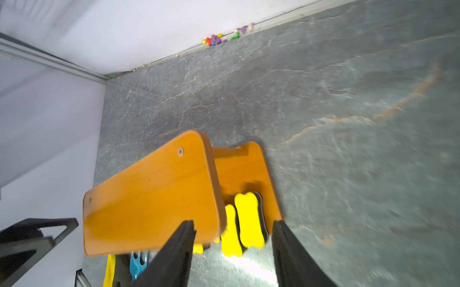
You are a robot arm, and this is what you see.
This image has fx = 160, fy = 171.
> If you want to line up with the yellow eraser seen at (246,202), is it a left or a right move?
right
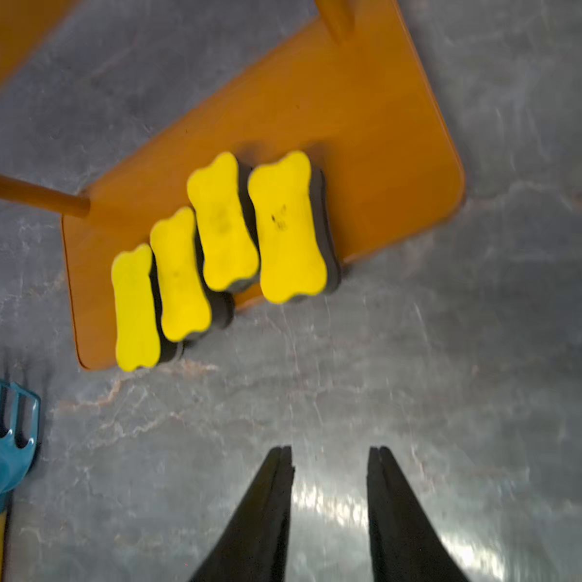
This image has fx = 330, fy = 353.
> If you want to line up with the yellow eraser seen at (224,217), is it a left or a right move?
left
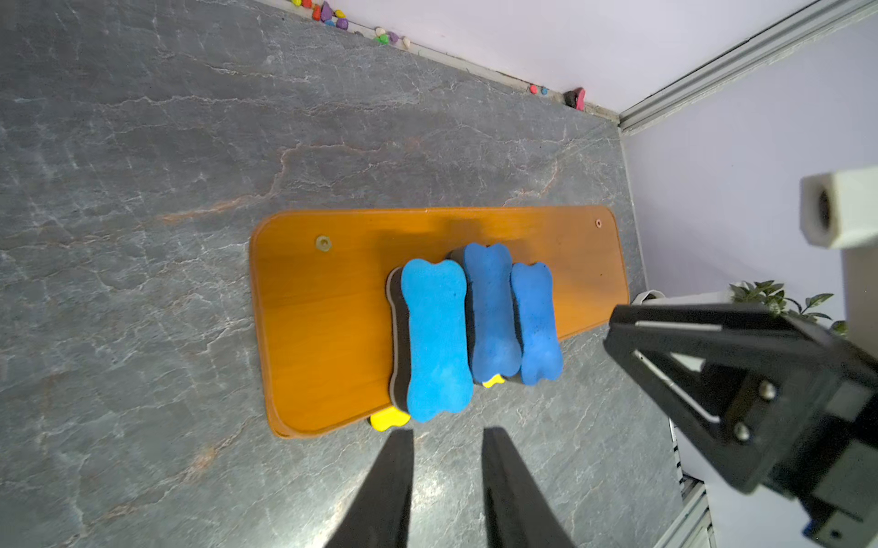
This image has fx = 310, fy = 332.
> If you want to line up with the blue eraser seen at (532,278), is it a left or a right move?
right
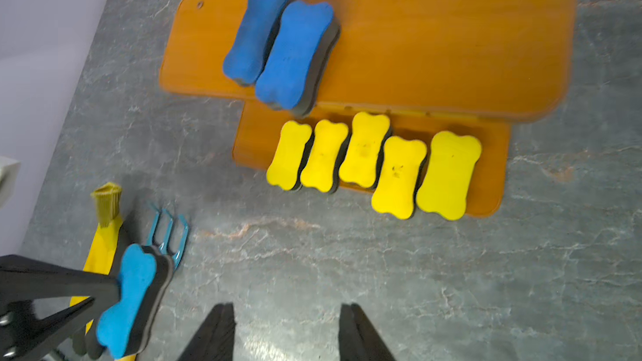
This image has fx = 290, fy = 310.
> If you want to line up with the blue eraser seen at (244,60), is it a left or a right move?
left
